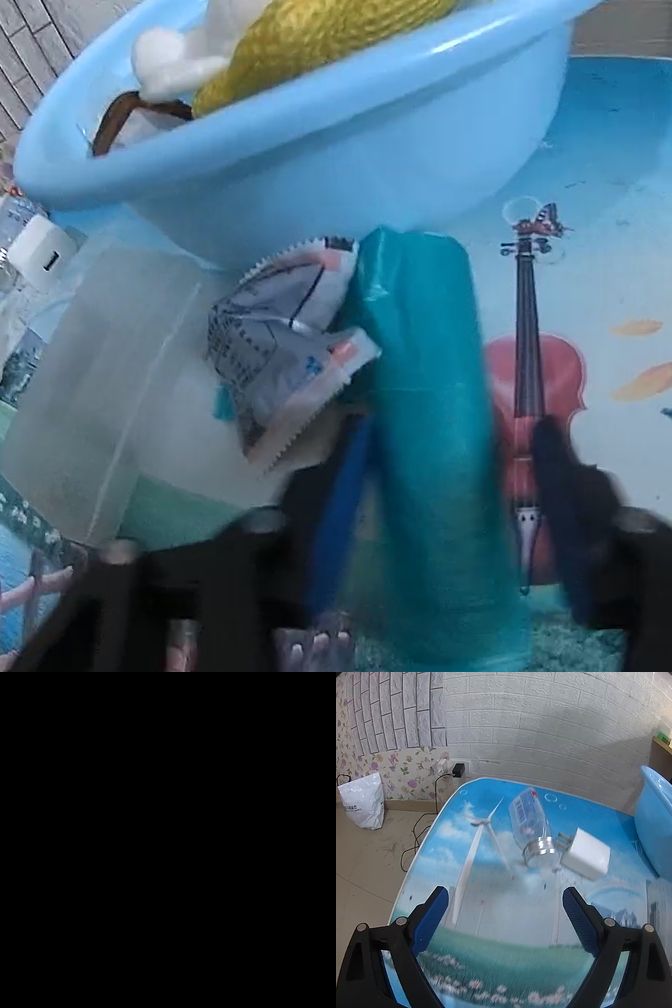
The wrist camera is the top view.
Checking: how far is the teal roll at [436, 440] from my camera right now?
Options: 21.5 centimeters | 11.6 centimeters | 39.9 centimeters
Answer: 11.6 centimeters
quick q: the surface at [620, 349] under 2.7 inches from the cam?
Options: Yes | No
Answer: No
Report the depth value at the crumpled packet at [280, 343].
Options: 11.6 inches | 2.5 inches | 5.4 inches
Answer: 5.4 inches
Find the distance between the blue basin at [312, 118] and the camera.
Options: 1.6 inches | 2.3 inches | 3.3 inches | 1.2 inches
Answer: 3.3 inches
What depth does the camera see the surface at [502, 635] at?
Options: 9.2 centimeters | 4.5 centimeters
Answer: 9.2 centimeters
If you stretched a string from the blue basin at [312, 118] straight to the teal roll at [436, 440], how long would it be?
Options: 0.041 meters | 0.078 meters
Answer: 0.078 meters
